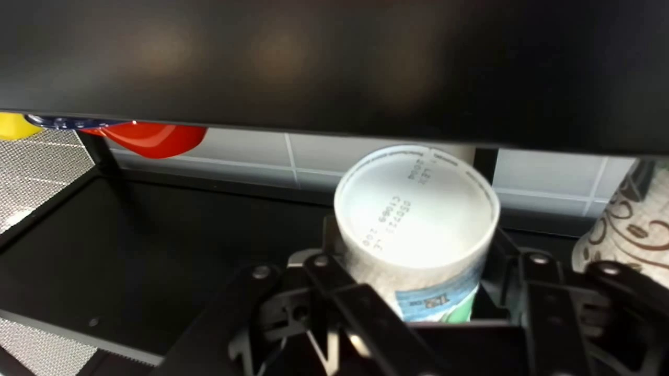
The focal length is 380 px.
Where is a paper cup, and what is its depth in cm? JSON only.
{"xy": [416, 202], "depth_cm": 15.0}
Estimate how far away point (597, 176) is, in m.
0.460
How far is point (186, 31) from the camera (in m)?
0.114
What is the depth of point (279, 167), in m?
0.608
